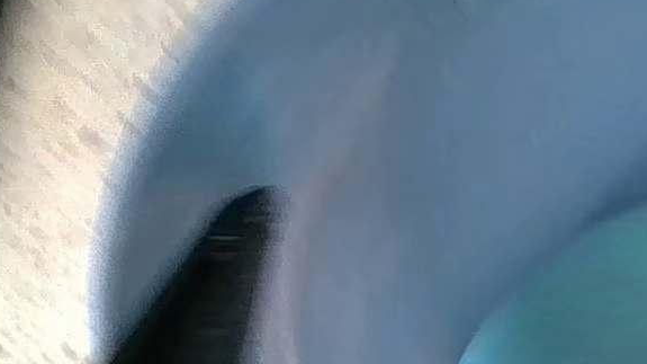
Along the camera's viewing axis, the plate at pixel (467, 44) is 12.7 centimetres out.
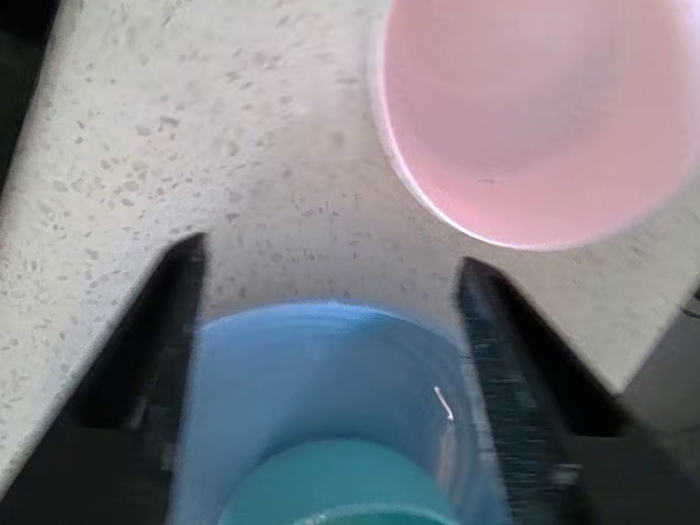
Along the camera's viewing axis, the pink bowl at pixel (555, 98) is 24.8 centimetres out.
